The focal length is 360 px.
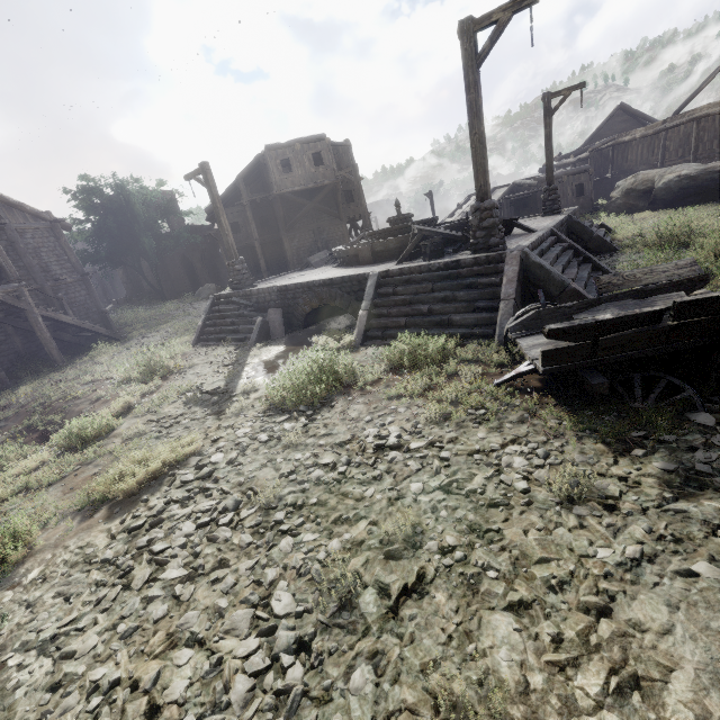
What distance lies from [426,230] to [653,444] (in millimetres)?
8931

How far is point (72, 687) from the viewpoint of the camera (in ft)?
9.08

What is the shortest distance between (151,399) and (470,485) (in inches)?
310

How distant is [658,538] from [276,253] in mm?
34169

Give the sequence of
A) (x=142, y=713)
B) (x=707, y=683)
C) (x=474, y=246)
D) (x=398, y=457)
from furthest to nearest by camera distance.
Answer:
1. (x=474, y=246)
2. (x=398, y=457)
3. (x=142, y=713)
4. (x=707, y=683)

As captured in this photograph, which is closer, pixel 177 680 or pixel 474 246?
pixel 177 680

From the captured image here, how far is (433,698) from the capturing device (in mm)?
2236

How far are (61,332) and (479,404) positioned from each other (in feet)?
71.4

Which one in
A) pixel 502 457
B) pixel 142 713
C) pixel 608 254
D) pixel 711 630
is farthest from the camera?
pixel 608 254

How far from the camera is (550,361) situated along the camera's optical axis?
471 centimetres

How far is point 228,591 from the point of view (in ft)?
10.7

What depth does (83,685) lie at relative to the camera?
278 centimetres

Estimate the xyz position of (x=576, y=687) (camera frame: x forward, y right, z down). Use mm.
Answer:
(2135, 1284, 1945)

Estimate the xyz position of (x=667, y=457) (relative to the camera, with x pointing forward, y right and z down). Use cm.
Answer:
(363, 310, 98)

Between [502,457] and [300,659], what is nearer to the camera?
[300,659]

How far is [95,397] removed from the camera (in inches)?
414

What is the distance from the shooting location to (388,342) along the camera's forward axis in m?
8.98

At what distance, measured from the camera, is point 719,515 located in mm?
2936

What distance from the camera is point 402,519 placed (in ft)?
11.4

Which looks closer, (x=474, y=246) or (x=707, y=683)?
(x=707, y=683)

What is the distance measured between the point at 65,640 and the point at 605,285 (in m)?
8.00

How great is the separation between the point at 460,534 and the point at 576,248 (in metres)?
10.0

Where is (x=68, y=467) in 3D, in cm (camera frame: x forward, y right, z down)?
(648, -526, 194)
